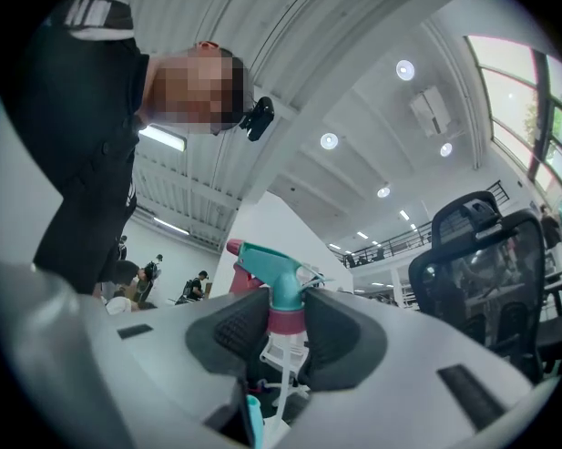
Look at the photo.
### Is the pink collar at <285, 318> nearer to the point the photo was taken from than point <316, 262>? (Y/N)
Y

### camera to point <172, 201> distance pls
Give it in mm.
3069 millimetres

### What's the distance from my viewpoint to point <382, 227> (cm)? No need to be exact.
514 centimetres

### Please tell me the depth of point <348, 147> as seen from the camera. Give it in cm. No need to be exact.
352 centimetres

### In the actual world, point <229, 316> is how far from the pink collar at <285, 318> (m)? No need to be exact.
0.05 metres

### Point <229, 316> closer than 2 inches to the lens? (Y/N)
N

